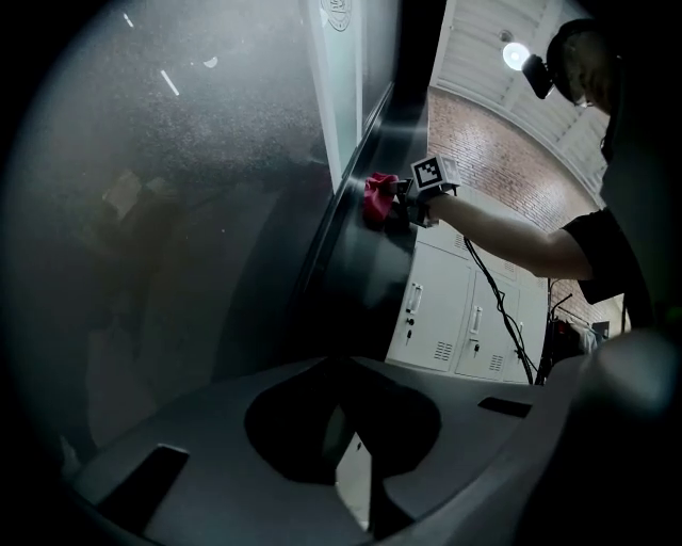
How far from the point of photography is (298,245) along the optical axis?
0.850 ft

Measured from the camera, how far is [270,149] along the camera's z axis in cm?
13.1

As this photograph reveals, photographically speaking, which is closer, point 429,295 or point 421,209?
point 421,209

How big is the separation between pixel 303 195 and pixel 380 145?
52.1 centimetres

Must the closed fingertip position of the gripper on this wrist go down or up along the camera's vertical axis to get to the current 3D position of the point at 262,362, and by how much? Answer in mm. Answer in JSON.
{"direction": "down", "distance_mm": 101}

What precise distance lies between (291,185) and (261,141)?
7.3 centimetres

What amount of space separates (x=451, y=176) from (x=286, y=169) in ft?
1.033

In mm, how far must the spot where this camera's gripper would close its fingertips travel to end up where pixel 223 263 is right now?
127

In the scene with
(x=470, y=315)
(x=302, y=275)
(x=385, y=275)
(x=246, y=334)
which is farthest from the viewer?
(x=470, y=315)

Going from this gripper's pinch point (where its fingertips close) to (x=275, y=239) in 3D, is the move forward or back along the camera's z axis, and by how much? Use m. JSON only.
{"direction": "forward", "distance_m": 0.084}

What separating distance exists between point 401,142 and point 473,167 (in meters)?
1.462

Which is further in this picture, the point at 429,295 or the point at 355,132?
the point at 429,295

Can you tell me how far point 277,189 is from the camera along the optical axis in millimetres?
167

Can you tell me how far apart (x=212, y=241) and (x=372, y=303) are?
0.334 metres

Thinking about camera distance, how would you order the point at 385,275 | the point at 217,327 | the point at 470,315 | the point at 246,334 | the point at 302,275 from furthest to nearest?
the point at 470,315 > the point at 385,275 > the point at 302,275 > the point at 246,334 > the point at 217,327

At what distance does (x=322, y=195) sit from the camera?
0.956ft

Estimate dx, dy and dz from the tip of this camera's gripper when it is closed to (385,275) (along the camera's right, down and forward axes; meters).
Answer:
(0.103, -0.033, 0.279)

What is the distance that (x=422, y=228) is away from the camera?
60.9 cm

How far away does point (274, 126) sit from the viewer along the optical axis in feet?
0.399

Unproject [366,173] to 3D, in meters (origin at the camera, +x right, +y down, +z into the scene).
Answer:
(0.084, -0.309, 0.483)

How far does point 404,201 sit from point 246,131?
37.8cm

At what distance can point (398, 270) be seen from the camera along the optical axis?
39.2 cm

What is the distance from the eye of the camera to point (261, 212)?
0.510 ft

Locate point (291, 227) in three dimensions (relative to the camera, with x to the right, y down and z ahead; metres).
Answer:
(-0.070, -0.057, 0.222)

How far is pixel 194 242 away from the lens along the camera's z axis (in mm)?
93

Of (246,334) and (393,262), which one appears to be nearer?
(246,334)

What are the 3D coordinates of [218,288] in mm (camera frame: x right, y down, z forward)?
(-111, 19, 126)
